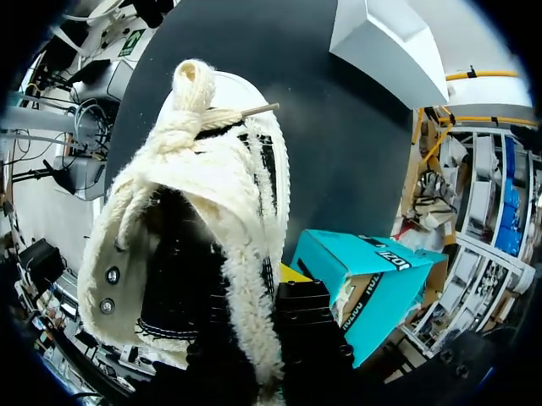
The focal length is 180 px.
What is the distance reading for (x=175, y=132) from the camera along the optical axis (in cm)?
6.9

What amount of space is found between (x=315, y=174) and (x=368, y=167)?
0.445 ft

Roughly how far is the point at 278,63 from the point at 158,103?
0.749ft

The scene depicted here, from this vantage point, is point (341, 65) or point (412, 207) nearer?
point (341, 65)

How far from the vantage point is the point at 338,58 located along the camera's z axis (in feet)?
0.918

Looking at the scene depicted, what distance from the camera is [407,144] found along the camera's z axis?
363mm

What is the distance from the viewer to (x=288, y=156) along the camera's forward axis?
0.302 meters

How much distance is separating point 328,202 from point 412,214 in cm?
155.0

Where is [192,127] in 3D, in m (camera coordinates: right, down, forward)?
(-0.038, -0.035, 0.074)

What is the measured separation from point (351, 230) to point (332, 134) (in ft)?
0.689

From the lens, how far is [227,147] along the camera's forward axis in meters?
0.076

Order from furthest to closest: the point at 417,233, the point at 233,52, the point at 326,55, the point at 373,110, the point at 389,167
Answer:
the point at 417,233, the point at 389,167, the point at 373,110, the point at 326,55, the point at 233,52

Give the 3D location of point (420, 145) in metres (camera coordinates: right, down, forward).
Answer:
(1.562, -0.578, 1.326)

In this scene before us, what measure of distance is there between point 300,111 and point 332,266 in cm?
26.2

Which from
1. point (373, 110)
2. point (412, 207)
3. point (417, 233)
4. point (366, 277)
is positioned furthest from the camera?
point (412, 207)

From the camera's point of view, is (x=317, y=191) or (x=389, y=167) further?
(x=389, y=167)

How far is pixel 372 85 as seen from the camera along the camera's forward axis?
1.014ft

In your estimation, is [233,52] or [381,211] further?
[381,211]

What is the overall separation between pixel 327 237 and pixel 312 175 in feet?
0.379

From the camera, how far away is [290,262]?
0.346 meters

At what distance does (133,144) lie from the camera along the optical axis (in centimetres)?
23.5

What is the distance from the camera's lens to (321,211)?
0.338 metres

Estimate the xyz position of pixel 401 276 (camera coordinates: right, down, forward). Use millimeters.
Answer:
(325, 188, 329)
